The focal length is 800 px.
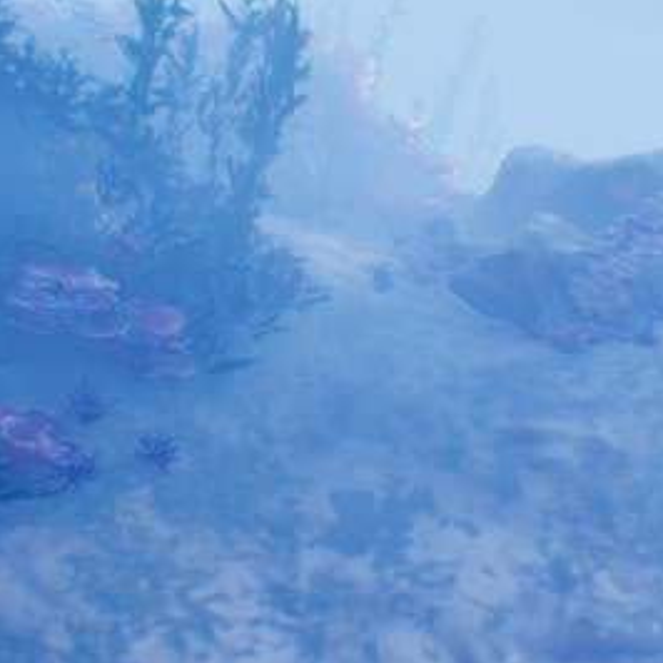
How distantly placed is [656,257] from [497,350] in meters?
3.18

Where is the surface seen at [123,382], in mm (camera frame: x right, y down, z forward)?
(-2652, 648, 10638)

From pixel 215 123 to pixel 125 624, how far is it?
9.65m

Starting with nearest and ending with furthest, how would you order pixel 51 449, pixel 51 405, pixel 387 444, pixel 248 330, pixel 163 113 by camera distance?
pixel 51 449 < pixel 51 405 < pixel 387 444 < pixel 248 330 < pixel 163 113

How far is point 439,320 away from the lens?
14373 mm

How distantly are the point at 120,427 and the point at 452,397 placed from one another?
4.61 meters

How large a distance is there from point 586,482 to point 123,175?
28.2 feet

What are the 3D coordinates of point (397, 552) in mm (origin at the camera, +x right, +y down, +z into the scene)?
(802, 2540, 9253)

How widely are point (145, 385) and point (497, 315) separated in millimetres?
6606

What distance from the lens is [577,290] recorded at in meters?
12.6

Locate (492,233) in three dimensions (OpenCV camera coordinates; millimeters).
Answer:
(3461, -2103, 16619)

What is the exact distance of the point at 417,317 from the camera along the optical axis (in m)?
14.4

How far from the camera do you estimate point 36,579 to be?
8026mm

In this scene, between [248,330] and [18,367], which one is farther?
[248,330]

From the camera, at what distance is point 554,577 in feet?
29.7

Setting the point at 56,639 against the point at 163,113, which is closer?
the point at 56,639

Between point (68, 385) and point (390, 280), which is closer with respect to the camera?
point (68, 385)

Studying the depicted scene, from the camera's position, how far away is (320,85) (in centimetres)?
2331

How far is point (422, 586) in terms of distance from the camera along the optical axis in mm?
8879

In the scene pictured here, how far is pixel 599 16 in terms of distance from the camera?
58.8 m

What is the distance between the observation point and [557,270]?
12.8 metres

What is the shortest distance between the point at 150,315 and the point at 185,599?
4001 millimetres

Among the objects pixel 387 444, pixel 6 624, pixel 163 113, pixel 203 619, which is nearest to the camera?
pixel 6 624
